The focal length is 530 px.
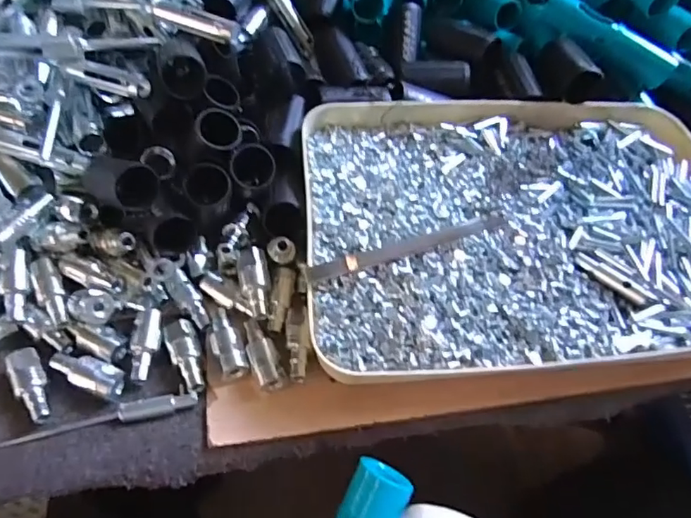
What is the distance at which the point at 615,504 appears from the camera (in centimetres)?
65.6

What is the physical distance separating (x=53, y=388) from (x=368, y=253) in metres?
0.235

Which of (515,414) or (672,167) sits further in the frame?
(672,167)

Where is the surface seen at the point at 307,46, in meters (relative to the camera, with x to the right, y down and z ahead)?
(-0.037, -0.206, 0.501)

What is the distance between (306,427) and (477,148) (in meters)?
0.256

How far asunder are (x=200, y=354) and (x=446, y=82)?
0.310m

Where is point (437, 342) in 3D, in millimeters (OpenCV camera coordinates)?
(57, 52, 338)

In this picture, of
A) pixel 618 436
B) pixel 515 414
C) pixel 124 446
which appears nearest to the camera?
pixel 124 446

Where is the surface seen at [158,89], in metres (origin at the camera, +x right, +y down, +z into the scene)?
(-0.143, -0.130, 0.392)

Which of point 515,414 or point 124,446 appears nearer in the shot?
point 124,446

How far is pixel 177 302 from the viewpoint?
0.395 m

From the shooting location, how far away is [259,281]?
383 millimetres

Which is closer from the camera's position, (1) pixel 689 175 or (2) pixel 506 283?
(2) pixel 506 283

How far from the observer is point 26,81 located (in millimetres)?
384

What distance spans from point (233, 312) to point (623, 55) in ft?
1.315

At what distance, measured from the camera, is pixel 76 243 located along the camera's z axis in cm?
38.2

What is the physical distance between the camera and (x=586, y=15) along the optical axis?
0.471 meters

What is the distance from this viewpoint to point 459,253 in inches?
14.63

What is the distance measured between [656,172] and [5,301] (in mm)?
512

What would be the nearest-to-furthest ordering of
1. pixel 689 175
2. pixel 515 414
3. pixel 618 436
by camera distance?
1. pixel 515 414
2. pixel 689 175
3. pixel 618 436

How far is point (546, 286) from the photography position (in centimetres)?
37.1

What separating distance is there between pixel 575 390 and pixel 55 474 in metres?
0.351

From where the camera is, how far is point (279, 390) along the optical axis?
36.7 centimetres
